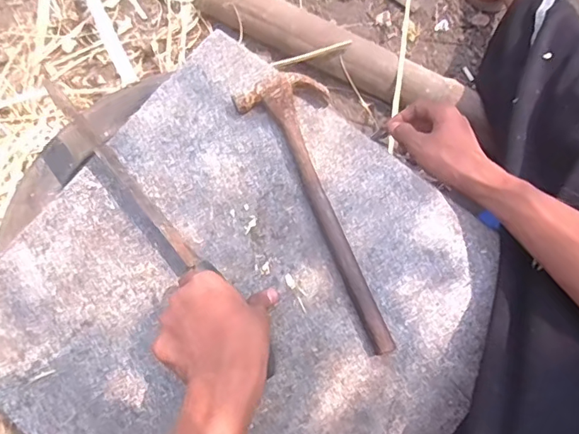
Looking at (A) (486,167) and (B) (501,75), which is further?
(B) (501,75)

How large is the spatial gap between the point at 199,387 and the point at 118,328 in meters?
0.19

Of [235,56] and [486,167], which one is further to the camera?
[235,56]

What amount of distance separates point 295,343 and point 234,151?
21.2 centimetres

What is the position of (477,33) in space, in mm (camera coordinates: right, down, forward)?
(327, -320, 861)

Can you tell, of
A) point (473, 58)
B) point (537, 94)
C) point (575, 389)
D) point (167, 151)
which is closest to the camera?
point (575, 389)

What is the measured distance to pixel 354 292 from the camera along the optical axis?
489 millimetres

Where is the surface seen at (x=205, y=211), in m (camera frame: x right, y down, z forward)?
(-0.089, -0.006, 0.534)

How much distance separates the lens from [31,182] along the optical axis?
2.158 ft

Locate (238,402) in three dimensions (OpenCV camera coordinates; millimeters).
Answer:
(-34, 125, 344)

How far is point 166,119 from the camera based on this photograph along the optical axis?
55.8cm

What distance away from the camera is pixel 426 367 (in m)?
0.49

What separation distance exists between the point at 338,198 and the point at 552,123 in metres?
0.26

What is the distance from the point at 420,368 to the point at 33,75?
0.77m

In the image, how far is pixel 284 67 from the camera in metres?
0.86

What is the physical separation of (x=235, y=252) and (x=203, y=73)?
0.684 feet

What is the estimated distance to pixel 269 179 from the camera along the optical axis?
539 mm

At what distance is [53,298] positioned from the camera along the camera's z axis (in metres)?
0.52

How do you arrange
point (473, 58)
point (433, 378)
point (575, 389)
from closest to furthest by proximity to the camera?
point (575, 389) → point (433, 378) → point (473, 58)

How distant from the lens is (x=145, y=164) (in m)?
0.55

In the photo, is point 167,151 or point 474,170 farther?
point 167,151

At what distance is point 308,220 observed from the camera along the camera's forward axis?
0.53 m

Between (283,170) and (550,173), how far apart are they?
279 mm
